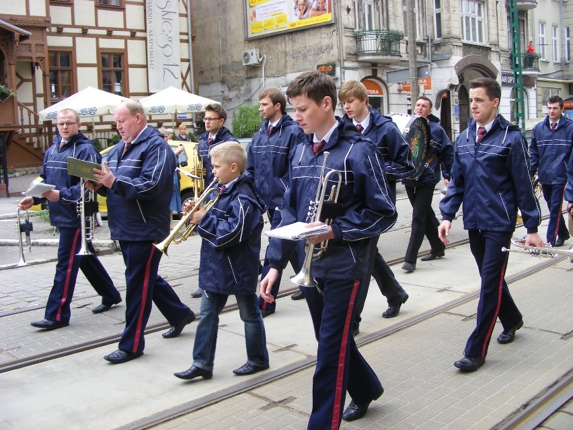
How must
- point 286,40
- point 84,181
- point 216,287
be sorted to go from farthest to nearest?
point 286,40 > point 84,181 > point 216,287

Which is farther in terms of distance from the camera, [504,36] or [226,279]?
[504,36]

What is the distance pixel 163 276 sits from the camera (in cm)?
873

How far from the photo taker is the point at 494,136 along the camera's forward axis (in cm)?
495

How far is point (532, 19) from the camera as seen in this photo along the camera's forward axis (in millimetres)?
39875

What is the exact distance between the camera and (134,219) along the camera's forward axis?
17.5ft

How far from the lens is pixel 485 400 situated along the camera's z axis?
4.40 meters

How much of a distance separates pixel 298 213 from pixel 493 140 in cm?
190

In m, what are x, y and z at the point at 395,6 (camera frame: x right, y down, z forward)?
(4.58, -8.73, 28.39)

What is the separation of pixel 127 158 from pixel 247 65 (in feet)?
82.3

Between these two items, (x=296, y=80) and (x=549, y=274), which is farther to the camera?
(x=549, y=274)

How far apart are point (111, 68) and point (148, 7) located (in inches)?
111

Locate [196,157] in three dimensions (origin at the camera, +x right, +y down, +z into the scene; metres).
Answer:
(-1.05, -0.66, 7.88)

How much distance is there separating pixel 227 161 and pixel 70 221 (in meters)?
2.12

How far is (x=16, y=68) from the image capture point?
2323 centimetres

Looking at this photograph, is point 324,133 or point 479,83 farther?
point 479,83

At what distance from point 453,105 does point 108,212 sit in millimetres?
28186

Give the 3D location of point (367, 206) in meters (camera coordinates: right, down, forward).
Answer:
(0.44, -0.04, 3.65)

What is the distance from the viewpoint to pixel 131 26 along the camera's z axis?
2636 cm

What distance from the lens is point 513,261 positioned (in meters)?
8.69

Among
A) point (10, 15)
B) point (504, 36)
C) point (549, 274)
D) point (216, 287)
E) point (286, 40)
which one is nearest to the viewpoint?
point (216, 287)

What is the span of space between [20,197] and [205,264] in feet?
56.5

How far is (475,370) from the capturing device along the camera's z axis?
16.2 feet
